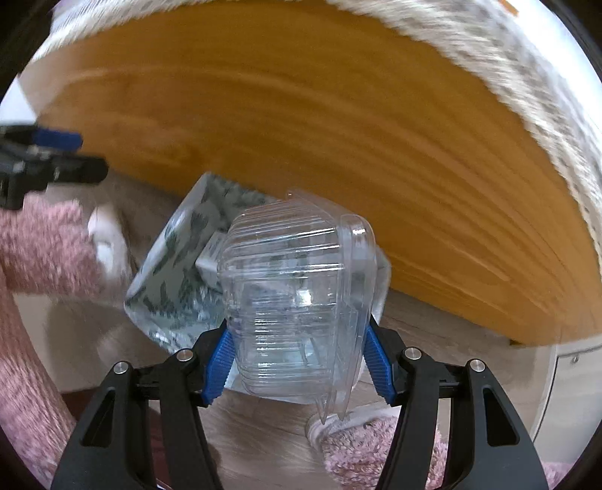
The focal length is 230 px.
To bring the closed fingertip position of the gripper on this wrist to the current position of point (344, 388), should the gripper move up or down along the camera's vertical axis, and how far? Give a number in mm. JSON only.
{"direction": "down", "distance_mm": 40}

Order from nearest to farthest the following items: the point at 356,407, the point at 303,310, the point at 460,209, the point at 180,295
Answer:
the point at 303,310 < the point at 460,209 < the point at 180,295 < the point at 356,407

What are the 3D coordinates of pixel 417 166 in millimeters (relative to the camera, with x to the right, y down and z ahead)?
(84, -60, 143)

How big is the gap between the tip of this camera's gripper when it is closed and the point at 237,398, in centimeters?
29.3

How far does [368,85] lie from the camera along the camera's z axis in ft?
0.342

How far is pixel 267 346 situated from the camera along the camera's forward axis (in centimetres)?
10.3

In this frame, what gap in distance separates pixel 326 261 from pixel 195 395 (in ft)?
0.233

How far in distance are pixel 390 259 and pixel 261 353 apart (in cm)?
22.5

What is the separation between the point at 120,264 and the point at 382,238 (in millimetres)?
389

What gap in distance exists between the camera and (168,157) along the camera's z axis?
25.5 cm

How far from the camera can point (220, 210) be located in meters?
0.287

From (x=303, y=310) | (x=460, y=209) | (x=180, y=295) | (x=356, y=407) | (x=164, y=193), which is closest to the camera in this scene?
(x=303, y=310)

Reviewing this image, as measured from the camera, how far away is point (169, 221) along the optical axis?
213mm

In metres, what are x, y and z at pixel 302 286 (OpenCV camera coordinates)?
(0.001, 0.014, 0.093)

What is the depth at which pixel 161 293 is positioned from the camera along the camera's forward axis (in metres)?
0.237

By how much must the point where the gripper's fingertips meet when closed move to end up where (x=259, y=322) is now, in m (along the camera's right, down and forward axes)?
(-0.018, -0.005, -0.032)

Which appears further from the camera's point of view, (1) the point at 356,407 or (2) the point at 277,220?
(1) the point at 356,407

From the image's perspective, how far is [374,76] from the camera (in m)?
0.097

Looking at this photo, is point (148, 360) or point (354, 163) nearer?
point (354, 163)

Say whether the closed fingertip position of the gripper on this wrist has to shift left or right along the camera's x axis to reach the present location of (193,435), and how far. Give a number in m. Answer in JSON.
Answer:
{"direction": "left", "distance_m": 0.029}

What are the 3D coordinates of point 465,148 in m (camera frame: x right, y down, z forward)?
(0.106, -0.065, 0.108)

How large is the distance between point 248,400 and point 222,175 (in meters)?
0.338

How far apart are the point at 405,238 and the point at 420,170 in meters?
0.098

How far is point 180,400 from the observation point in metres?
0.053

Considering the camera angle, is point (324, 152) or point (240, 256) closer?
point (240, 256)

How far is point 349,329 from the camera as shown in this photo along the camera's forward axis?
0.325 ft

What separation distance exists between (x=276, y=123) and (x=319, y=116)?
0.037 m
